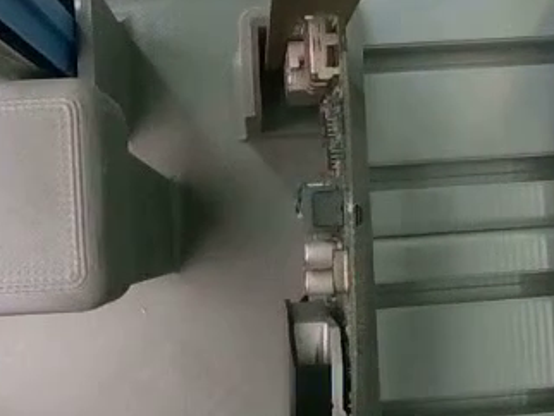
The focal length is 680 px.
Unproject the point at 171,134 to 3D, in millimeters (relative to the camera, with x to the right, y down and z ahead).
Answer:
(-35, -24, 224)

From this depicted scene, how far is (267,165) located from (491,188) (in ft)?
0.248

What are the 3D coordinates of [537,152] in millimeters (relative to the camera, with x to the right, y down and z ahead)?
(88, -19, 227)

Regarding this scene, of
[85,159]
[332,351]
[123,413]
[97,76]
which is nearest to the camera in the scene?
[85,159]

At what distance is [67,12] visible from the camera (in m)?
0.182

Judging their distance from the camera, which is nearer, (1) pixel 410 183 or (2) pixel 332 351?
(2) pixel 332 351

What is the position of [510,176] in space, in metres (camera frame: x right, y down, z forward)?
(0.079, -0.011, 0.228)

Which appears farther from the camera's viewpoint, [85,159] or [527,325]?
[527,325]

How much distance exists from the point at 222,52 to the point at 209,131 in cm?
2.7

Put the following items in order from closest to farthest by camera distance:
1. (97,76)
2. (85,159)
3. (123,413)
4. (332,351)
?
(85,159), (332,351), (97,76), (123,413)

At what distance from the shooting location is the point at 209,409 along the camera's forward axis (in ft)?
0.720

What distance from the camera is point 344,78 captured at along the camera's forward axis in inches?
5.79

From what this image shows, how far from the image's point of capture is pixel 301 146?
0.735 feet

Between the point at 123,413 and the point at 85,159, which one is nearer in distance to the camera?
the point at 85,159

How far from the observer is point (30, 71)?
0.549 feet

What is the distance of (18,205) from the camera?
81 millimetres

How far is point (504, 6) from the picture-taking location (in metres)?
0.229

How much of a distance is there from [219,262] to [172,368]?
0.125 feet

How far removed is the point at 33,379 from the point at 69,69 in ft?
0.333

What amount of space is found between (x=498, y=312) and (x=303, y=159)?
8.3 cm

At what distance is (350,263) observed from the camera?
149 millimetres

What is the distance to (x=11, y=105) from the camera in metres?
0.082

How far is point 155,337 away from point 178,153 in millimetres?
61
